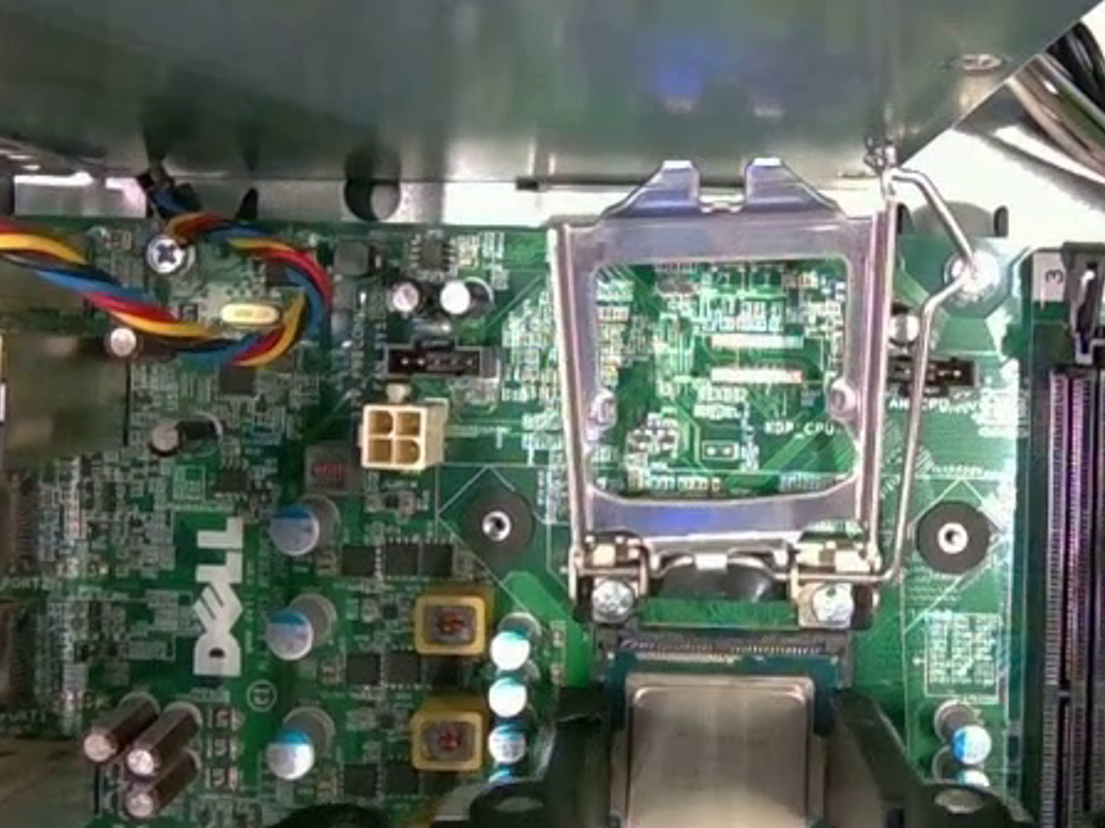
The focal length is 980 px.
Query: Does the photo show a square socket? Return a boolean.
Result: True
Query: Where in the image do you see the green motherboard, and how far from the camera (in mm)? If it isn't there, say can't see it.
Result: (250, 557), 160 mm
